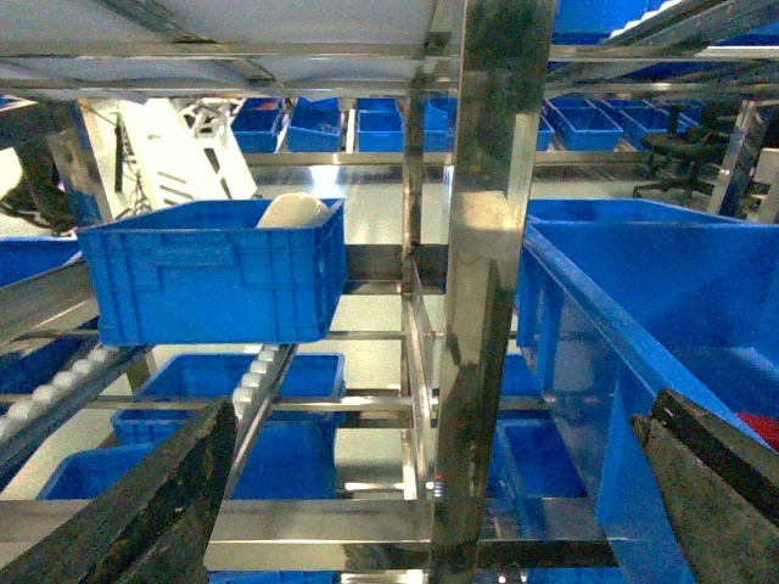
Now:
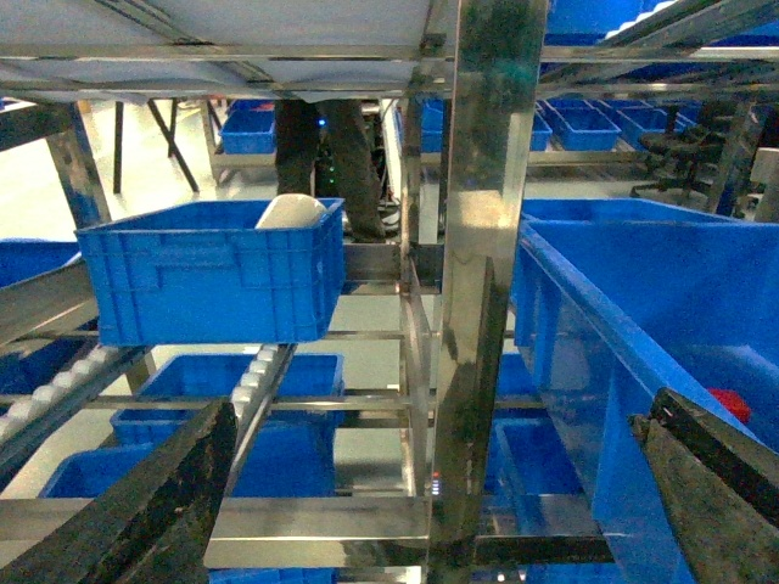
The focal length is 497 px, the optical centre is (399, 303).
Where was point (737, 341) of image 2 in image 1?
[740, 342]
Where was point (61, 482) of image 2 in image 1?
[61, 482]
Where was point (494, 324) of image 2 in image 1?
[498, 326]
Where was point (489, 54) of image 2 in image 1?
[495, 53]
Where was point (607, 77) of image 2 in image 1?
[611, 76]
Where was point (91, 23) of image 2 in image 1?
[92, 21]
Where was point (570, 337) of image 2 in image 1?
[573, 338]
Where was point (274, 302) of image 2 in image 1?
[275, 302]
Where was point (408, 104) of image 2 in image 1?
[410, 103]
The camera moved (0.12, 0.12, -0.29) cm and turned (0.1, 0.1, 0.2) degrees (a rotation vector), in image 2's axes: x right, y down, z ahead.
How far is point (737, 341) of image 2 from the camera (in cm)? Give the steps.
In image 1: (740, 342)
Lens distortion: small
With the camera's turn undone = (740, 342) rotated by (-0.1, -0.1, -0.2) degrees = (739, 342)
Disparity in x = 739 − 737 = 2 px, too small to triangulate
Depth ≈ 66.4 cm
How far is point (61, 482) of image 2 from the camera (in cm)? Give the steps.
In image 1: (61, 482)
Lens distortion: small
With the camera's turn undone = (61, 482) rotated by (-0.1, -0.1, -0.2) degrees = (60, 484)
Disparity in y = 484 − 482 = 2 px, too small to triangulate
Depth ≈ 81.2 cm
